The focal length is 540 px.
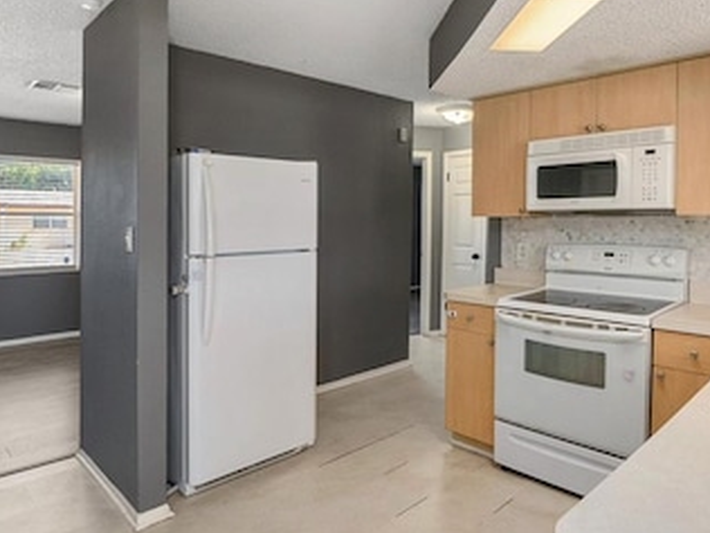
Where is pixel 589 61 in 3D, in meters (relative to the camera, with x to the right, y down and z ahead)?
(1.18, -1.03, 2.59)

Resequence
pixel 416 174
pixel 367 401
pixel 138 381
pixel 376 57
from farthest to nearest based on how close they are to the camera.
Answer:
pixel 416 174 > pixel 367 401 > pixel 376 57 > pixel 138 381

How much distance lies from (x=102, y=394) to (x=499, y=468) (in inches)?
84.7

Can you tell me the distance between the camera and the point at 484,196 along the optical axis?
11.0 feet

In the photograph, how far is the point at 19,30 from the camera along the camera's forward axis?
3021 mm

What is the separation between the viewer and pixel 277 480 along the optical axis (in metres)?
2.92

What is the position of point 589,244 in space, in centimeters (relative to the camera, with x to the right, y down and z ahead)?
(139, -14, 313)

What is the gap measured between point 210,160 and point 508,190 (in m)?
1.75

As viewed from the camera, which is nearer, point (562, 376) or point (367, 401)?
point (562, 376)

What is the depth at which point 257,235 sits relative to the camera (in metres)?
2.87

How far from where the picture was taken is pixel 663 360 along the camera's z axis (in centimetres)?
234

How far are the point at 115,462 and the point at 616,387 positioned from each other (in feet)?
7.92

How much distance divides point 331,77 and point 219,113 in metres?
0.97

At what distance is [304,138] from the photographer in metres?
3.98

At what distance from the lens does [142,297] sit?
2.46m

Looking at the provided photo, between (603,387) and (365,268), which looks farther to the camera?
(365,268)

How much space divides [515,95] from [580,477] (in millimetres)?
2127

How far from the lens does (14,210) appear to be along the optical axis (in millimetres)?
5849

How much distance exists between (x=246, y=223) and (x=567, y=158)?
1.76m

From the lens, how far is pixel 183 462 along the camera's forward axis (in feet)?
9.06

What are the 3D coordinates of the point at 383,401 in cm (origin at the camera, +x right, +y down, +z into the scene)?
(22, 98, 408)

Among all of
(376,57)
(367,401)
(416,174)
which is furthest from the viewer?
(416,174)

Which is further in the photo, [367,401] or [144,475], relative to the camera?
[367,401]
